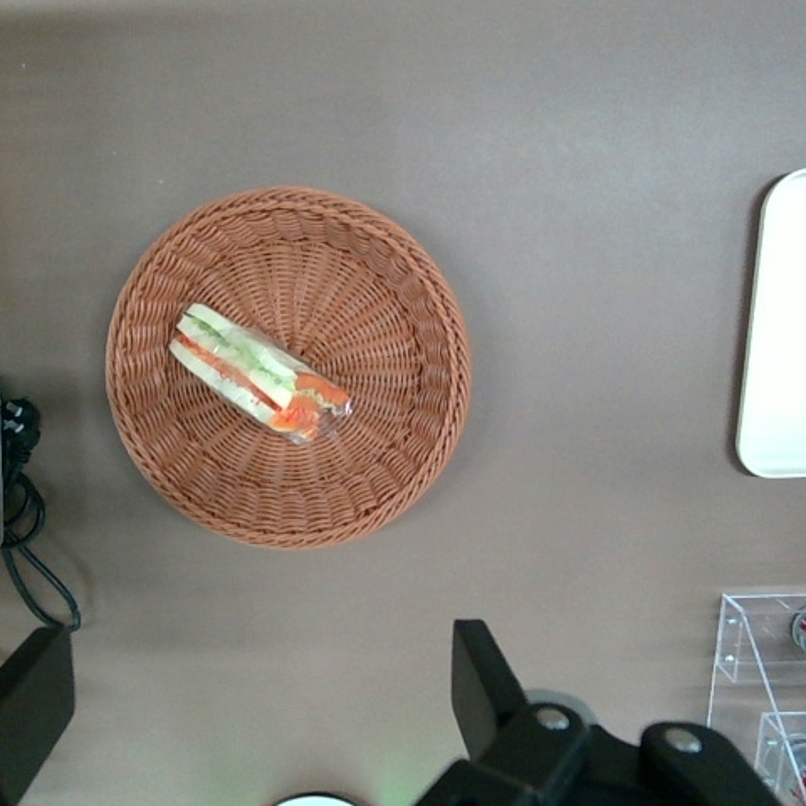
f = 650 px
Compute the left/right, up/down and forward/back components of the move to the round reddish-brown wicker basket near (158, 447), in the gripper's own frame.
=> left by 15.0 cm, down by 4.1 cm, forward by 38.2 cm
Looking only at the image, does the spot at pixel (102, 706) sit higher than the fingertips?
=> no
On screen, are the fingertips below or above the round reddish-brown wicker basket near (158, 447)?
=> below
